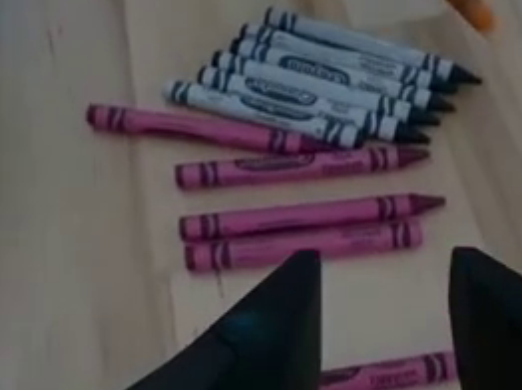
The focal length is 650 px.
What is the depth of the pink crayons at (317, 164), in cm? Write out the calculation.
True size ≈ 9.0 cm
Opposite edges: (177, 177), (427, 155)
Apparent size = √((427 − 177)² + (177 − 155)²) = 251 px
Distance = focal length × true size ÷ apparent size = 650 × 9.0 ÷ 251 = 23.3 cm
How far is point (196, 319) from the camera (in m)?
0.208
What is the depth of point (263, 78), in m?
0.250
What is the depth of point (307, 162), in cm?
23.2
